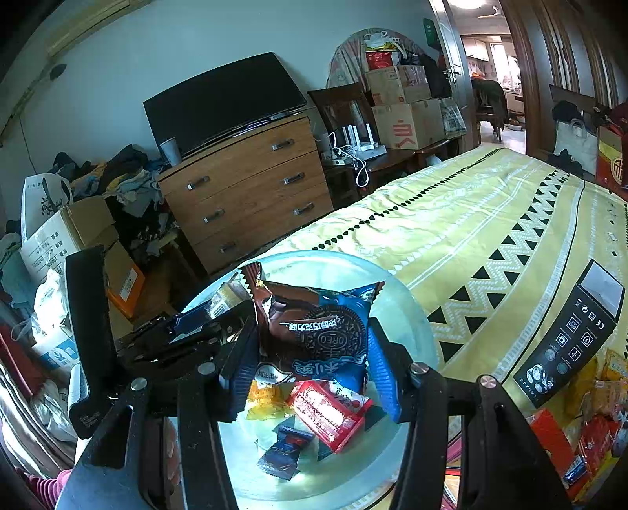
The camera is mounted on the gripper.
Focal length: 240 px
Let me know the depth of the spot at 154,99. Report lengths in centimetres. ~88.1 cm
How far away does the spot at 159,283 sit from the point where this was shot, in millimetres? ~885 mm
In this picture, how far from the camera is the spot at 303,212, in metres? ~1.262 m
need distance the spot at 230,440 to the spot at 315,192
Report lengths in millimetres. ~1175 mm
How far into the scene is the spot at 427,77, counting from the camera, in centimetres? ~131.6 cm
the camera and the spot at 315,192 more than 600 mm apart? yes
